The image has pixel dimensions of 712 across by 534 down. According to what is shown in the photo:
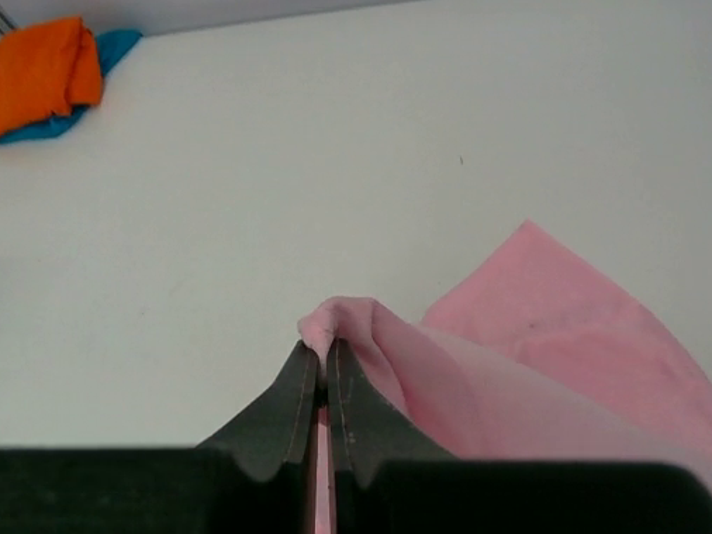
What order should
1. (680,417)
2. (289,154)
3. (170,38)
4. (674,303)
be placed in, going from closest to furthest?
(680,417) < (674,303) < (289,154) < (170,38)

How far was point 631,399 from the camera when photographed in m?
0.45

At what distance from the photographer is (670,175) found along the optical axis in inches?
21.45

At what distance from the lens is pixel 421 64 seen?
713 mm

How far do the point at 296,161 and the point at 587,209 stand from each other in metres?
0.34

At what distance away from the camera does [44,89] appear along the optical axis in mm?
822

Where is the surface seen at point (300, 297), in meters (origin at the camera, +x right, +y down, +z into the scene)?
(-0.059, 0.033, 0.576)

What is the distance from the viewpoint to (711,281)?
1.590ft

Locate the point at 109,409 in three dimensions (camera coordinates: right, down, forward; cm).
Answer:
(-26.4, 15.2, 56.6)

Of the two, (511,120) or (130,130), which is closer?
(511,120)

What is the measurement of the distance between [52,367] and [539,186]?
1.894 feet

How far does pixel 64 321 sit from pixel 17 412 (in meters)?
0.11

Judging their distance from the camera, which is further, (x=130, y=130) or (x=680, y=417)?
(x=130, y=130)

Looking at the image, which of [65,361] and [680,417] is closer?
[680,417]

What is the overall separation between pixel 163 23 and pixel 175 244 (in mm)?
484

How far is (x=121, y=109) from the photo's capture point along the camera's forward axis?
2.753 feet

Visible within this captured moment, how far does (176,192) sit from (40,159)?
294 millimetres

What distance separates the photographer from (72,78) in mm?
835

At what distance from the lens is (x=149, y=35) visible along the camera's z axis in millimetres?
931

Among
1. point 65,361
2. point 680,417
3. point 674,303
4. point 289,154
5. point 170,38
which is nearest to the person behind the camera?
point 680,417

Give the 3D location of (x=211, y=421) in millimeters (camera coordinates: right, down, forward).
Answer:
(-142, 152, 528)

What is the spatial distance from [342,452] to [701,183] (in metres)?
0.57

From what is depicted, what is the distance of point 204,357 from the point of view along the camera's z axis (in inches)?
22.36
